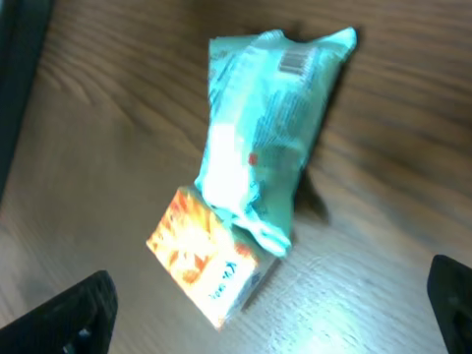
[INFO] the orange packet left-right offset from the fingertips: 0.026 m left
[INFO] tool tip to the orange packet along axis: 0.069 m
[INFO] tip-to-snack bag located at (272, 74) offset: 0.005 m right, 0.051 m up, 0.093 m forward
